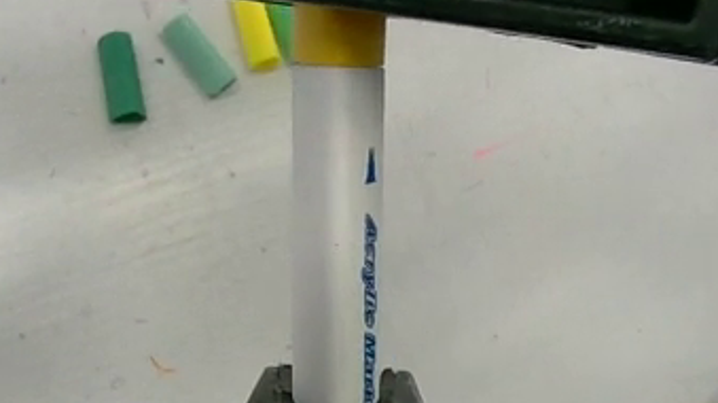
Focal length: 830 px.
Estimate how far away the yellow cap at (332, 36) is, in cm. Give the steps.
Real size: about 1.1 cm
Edges: (296, 34), (384, 39)
Size in pixels = sqrt((384 - 296)^2 + (39 - 34)^2) = 88 px
Distance from the camera = focal length * real size / size in pixels = 830 * 1.1 / 88 = 10.4 cm
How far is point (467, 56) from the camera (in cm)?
38.1
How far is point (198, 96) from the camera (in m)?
0.305
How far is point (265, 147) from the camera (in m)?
0.316
